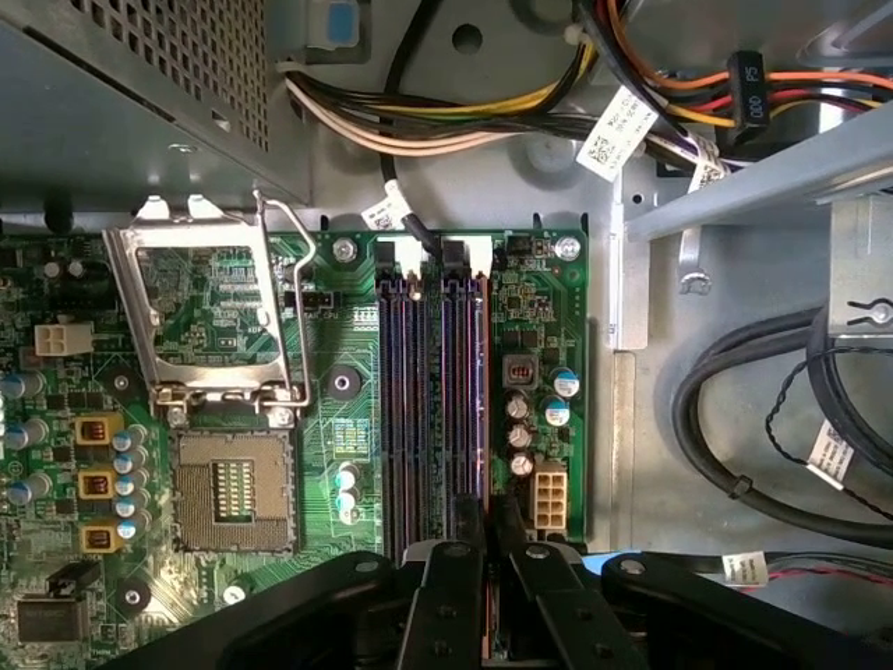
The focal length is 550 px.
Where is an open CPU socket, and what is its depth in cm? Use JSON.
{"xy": [230, 490], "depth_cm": 18.6}
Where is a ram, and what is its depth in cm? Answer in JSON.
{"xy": [482, 377], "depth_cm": 16.8}
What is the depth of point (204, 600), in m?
0.190
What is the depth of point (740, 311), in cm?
19.3
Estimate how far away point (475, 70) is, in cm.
18.4
